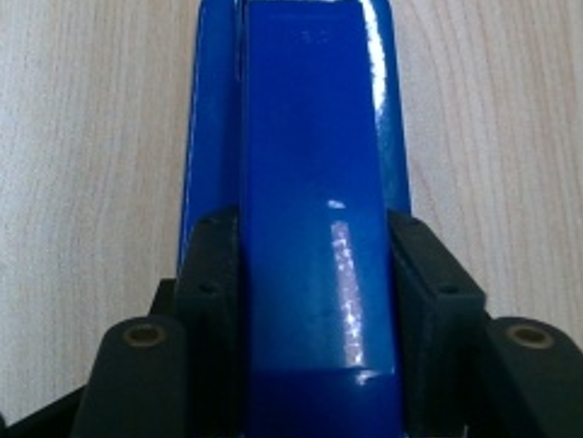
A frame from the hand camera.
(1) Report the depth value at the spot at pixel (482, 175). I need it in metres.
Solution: The spot at pixel (482, 175) sits about 0.137 metres away.
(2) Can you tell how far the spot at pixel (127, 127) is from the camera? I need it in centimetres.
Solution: About 13.6 centimetres from the camera.
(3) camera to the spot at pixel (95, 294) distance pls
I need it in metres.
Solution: It's about 0.129 metres away.
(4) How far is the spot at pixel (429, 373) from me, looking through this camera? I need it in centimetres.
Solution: Somewhere near 7.6 centimetres.
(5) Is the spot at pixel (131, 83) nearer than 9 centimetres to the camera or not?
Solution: No
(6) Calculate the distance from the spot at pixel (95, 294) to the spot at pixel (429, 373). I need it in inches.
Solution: 3.4 inches
